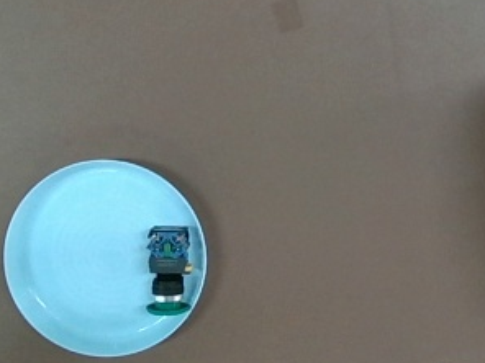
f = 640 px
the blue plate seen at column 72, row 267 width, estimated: 18.6 centimeters
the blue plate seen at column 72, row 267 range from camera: 59.8 centimeters
